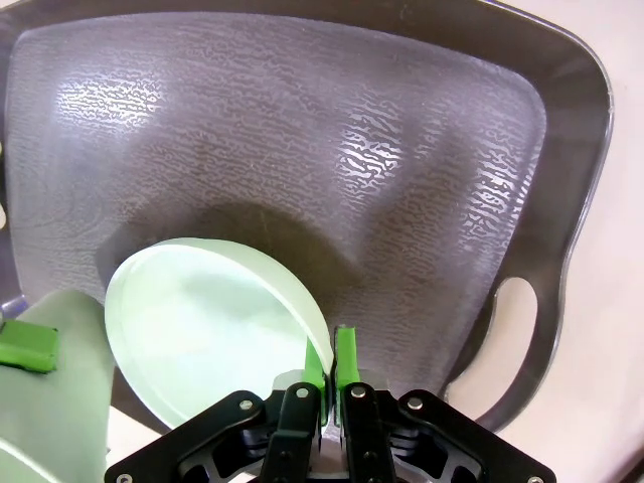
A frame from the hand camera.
the depth at the surface at (x=228, y=16), in centimetres? Return JSON.

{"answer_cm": 14.2}

the depth at the surface at (x=44, y=122), in centimetres? Return JSON.

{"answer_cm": 18.7}

the depth at the surface at (x=586, y=236), in centimetres? Return JSON.

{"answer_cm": 14.2}

the depth at the surface at (x=176, y=447), in centimetres? Return JSON.

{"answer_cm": 8.2}

the depth at the surface at (x=96, y=113), in centimetres? Return JSON.

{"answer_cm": 17.5}

the depth at the surface at (x=551, y=103), in centimetres? Return JSON.

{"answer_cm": 12.2}

